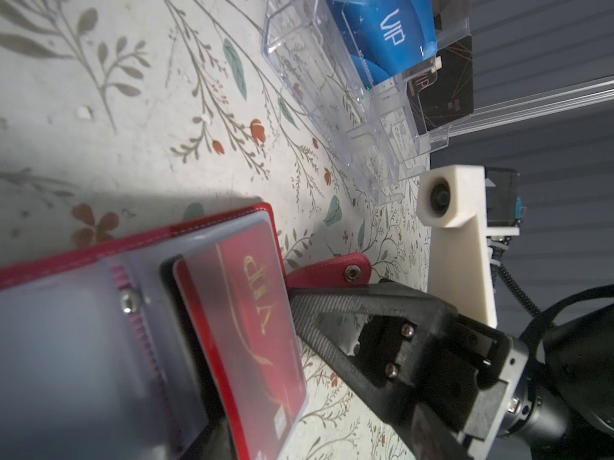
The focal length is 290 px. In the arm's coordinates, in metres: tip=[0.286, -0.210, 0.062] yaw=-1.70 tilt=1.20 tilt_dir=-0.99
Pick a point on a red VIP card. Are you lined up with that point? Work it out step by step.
Red VIP card: pixel (229, 279)
Spot straight below the gripper: (259, 408)
Offset right in the image ≈ -0.018 m
Offset up in the image ≈ 0.043 m
Image right, in the arm's axes = (cos(yaw), sin(yaw)) = (cos(-1.70), sin(-1.70)) = (-0.129, -0.992)
Image up, in the arm's axes = (-sin(yaw), cos(yaw)) = (0.992, -0.129)
Move = offset right · image right + offset up · image up = -0.018 · (-0.129, -0.992) + 0.043 · (0.992, -0.129) = (0.045, 0.012) m
Goal = tip + move = (0.286, -0.210) + (0.045, 0.012) = (0.331, -0.198) m
Length of the move = √(0.045² + 0.012²) = 0.047 m
Lined up (within 0.02 m)? 0.047 ≥ 0.02, so no
